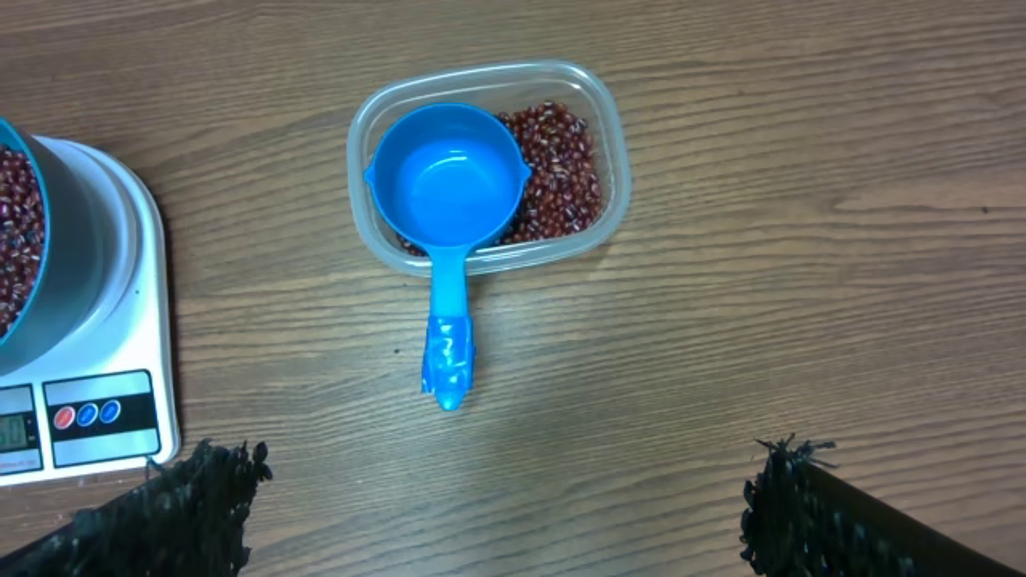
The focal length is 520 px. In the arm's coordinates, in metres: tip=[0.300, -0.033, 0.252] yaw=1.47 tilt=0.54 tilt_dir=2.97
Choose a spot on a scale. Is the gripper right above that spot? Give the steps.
Scale: pixel (87, 399)
Where the gripper would land: (494, 379)
Offset right in the picture: about -0.260 m
Offset up in the picture: about -0.013 m
Picture right, in the arm's axes = (cos(yaw), sin(yaw)) = (cos(1.47), sin(1.47)) = (0.101, 0.995)
Picture up, in the arm's axes = (-sin(yaw), cos(yaw)) = (-0.995, 0.101)
Move = offset right * picture right + offset up * picture up = -0.260 * (0.101, 0.995) + (-0.013) * (-0.995, 0.101) = (-0.013, -0.260) m
Target = tip + move = (0.300, -0.033) + (-0.013, -0.260) = (0.287, -0.293) m
Length of the move = sqrt((-0.013)^2 + (-0.260)^2) = 0.260 m
Lined up (within 0.02 m)? 0.260 >= 0.02, so no
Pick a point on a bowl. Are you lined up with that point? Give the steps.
Bowl: pixel (507, 87)
Where the gripper would land: (494, 379)
Offset right in the picture: about 0.006 m
Offset up in the picture: about 0.178 m
Picture right, in the arm's axes = (cos(yaw), sin(yaw)) = (cos(1.47), sin(1.47)) = (0.101, 0.995)
Picture up, in the arm's axes = (-sin(yaw), cos(yaw)) = (-0.995, 0.101)
Move = offset right * picture right + offset up * picture up = 0.006 * (0.101, 0.995) + 0.178 * (-0.995, 0.101) = (-0.177, 0.024) m
Target = tip + move = (0.300, -0.033) + (-0.177, 0.024) = (0.123, -0.009) m
Length of the move = sqrt((-0.177)^2 + 0.024^2) = 0.179 m
Lined up (within 0.02 m)? 0.179 >= 0.02, so no
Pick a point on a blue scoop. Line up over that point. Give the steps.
Blue scoop: pixel (446, 175)
Where the gripper would land: (494, 379)
Offset right in the picture: about -0.031 m
Offset up in the picture: about 0.132 m
Picture right, in the arm's axes = (cos(yaw), sin(yaw)) = (cos(1.47), sin(1.47)) = (0.101, 0.995)
Picture up, in the arm's axes = (-sin(yaw), cos(yaw)) = (-0.995, 0.101)
Move = offset right * picture right + offset up * picture up = -0.031 * (0.101, 0.995) + 0.132 * (-0.995, 0.101) = (-0.134, -0.018) m
Target = tip + move = (0.300, -0.033) + (-0.134, -0.018) = (0.166, -0.051) m
Length of the move = sqrt((-0.134)^2 + (-0.018)^2) = 0.135 m
Lined up before moving (within 0.02 m)? 0.135 >= 0.02, so no
